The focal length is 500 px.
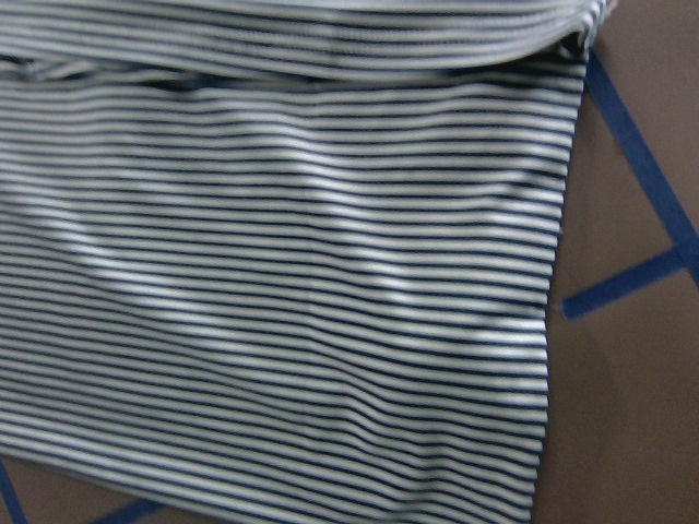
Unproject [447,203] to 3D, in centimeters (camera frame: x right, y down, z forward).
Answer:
(4.8, -2.8, 25.0)

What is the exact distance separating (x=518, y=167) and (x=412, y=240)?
0.061 meters

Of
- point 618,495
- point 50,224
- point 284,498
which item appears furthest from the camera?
point 50,224

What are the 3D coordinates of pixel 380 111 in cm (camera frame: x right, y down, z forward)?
(1.5, -7.6, 25.7)

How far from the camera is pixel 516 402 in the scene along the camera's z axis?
9.45 inches

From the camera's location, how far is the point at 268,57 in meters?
0.266

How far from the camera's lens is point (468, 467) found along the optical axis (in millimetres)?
249

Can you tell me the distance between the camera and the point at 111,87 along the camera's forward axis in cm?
29.2

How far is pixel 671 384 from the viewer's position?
22.8cm

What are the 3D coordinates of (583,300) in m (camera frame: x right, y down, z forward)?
(0.109, 0.019, 0.236)

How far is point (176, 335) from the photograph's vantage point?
284 mm

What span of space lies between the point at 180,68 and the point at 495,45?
6.58 inches

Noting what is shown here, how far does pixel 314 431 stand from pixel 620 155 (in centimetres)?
20.3

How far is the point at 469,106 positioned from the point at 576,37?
0.056 meters

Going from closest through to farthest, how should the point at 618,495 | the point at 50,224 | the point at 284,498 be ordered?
the point at 618,495 < the point at 284,498 < the point at 50,224

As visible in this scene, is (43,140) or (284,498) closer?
(284,498)

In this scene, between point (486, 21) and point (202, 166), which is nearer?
point (486, 21)

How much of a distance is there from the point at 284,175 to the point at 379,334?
97 millimetres

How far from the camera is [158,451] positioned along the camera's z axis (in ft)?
0.950

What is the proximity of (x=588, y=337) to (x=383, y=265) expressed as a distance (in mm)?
102

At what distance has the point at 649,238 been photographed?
0.228 meters

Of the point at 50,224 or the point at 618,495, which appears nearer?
the point at 618,495

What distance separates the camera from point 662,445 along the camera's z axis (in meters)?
0.229
